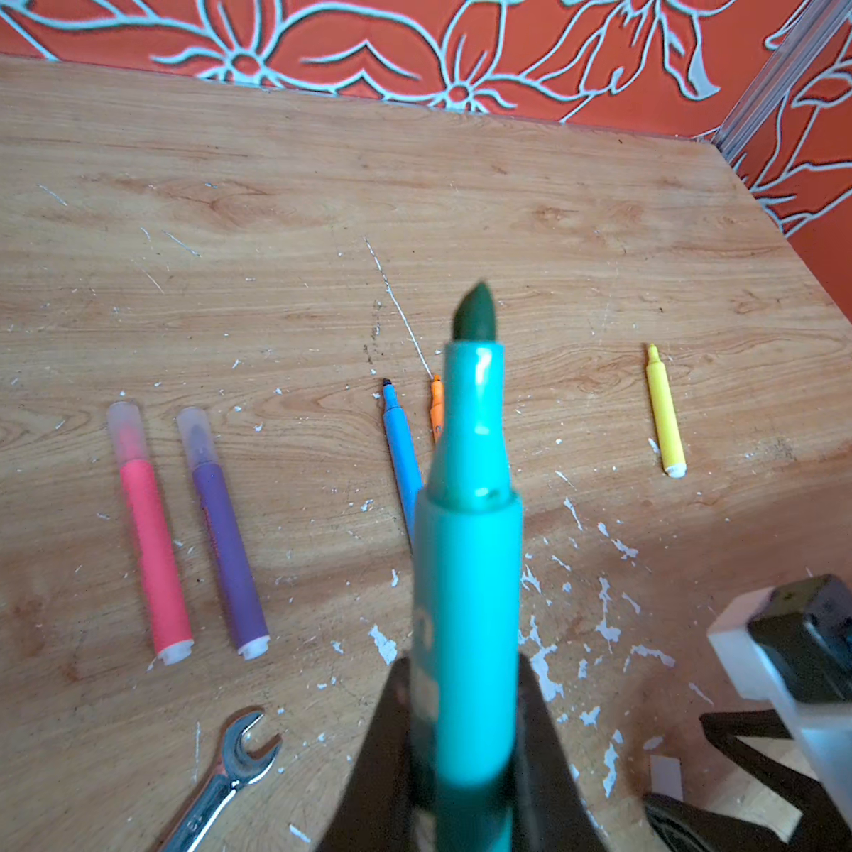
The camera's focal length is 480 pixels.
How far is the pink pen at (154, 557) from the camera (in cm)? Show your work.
True span ≈ 13.8 cm
Opposite edges: (122, 401), (177, 662)
Span in pixels = sqrt((177 - 122)^2 + (662 - 401)^2) = 267 px
Distance = focal length * true span / span in pixels = 480 * 13.8 / 267 = 24.8 cm
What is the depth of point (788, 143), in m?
0.686
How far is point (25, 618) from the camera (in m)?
0.222
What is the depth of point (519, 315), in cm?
41.5
